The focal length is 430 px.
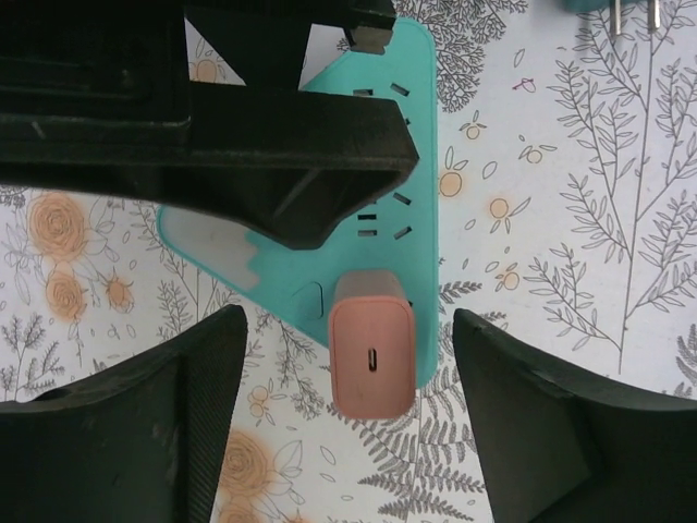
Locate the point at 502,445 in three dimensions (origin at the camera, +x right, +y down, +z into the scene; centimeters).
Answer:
(3.7, 4.3, 9.9)

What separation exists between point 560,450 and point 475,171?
144 mm

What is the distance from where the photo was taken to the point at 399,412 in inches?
5.48

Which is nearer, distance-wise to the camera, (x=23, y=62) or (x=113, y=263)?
(x=23, y=62)

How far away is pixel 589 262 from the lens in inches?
7.43

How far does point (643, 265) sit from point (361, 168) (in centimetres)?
15.4

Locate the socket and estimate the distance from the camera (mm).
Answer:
(425, 196), 170 mm

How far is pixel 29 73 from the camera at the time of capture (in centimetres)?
7.1

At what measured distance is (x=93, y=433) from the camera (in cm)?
6.3

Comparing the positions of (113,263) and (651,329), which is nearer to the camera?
(651,329)

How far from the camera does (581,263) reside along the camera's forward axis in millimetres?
190

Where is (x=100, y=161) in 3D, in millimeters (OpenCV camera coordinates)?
(-44, -18, 77)

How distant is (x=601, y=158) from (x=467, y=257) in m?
0.070

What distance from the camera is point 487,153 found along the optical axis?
19.1 centimetres

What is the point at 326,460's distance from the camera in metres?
0.234

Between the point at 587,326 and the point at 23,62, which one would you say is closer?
the point at 23,62

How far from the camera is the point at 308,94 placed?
0.329 ft

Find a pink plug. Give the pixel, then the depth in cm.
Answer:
[373,349], 13.5 cm

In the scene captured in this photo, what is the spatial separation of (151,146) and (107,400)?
0.045m
